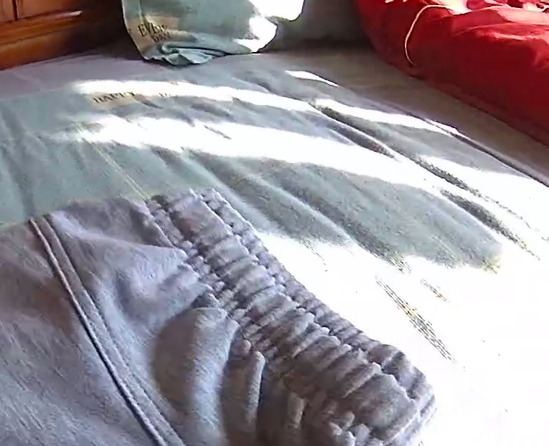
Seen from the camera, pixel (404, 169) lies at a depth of 0.449 metres.
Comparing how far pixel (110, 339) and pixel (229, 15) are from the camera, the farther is pixel (229, 15).
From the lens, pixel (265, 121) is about 0.506 metres away.
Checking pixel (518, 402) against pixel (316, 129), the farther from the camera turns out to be pixel (316, 129).
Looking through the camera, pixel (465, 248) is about 0.353 metres away.
